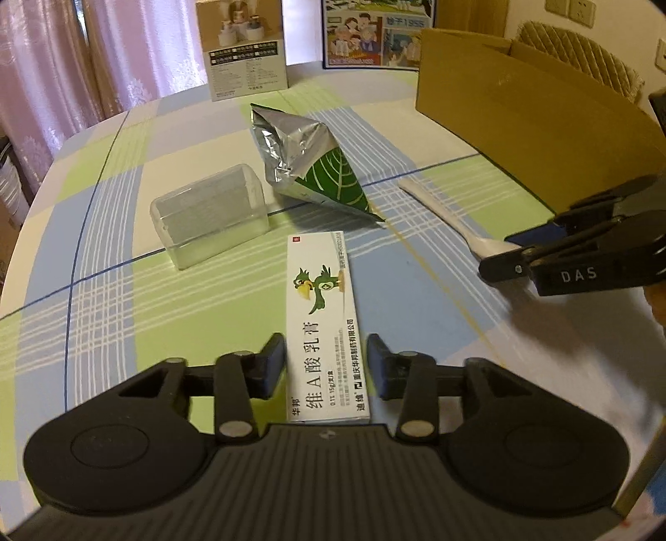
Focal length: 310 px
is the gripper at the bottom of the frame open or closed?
It's open, with its two fingers apart on either side of the carton.
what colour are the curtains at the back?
pinkish purple
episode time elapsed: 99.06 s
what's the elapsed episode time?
99.06 s
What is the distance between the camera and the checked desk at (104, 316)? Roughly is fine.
197 mm
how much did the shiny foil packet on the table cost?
Can't tell the packet's price from a photo.
